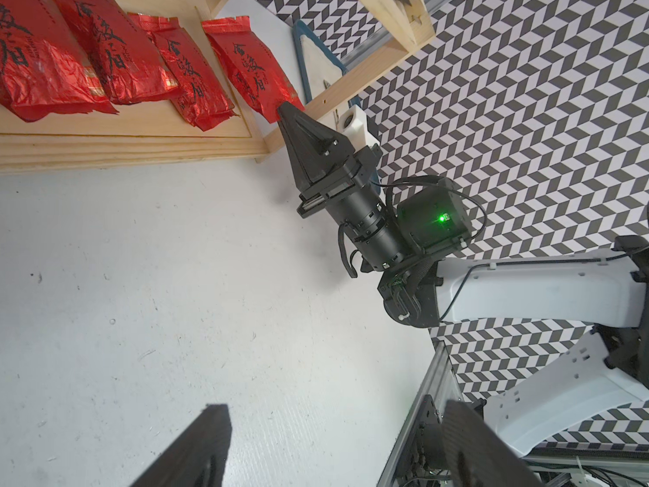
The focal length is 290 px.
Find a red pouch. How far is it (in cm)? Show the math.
Position in the image: (252, 69)
Edge pixels: (220, 18), (276, 107)
Size in the image = √((276 − 220)² + (107 − 18)²) = 105 px
Real size ≈ 10.2 cm
Distance = focal length × real size / size in the image = 290 × 10.2 / 105 = 28.2 cm
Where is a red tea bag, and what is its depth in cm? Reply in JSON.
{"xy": [203, 104], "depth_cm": 27.1}
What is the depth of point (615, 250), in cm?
30.2
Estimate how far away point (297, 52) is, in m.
0.54
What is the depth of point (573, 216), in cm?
60.9
